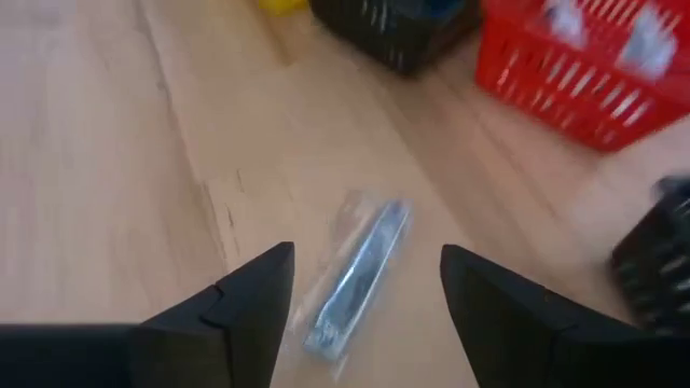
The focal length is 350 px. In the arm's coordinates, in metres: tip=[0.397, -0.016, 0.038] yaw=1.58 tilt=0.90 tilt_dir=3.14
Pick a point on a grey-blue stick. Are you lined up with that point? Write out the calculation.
Grey-blue stick: at (356, 274)
Where the gripper would land if lowered straight down: (365, 294)
Error right in the image ≈ -0.004 m
Error up in the image ≈ 0.008 m
Image right, in the arm's axes = (cos(yaw), sin(yaw)) = (cos(1.58), sin(1.58)) = (-0.009, 1.000)
Image up, in the arm's axes = (-sin(yaw), cos(yaw)) = (-1.000, -0.009)
Move = error right × image right + error up × image up = -0.004 × (-0.009, 1.000) + 0.008 × (-1.000, -0.009) = (-0.008, -0.004) m
New position = tip + move = (0.397, -0.016) + (-0.008, -0.004) = (0.389, -0.020) m
Distance to move = √((-0.008)² + (-0.004)²) = 0.009 m
Lined up (within 0.02 m)? 0.009 < 0.02, so yes
